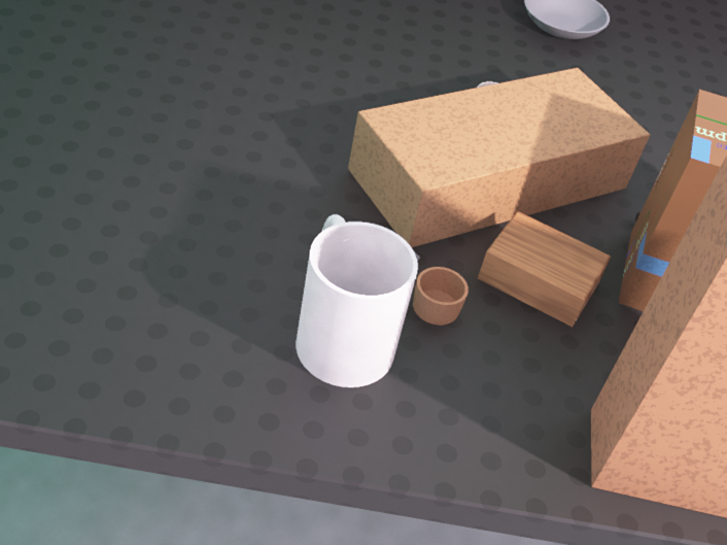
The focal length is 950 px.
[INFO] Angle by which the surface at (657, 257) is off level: 90°
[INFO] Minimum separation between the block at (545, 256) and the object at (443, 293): 1.2 inches
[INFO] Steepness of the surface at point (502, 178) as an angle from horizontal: 90°
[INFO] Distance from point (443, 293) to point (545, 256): 3.4 inches
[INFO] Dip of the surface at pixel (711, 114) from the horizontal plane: 0°
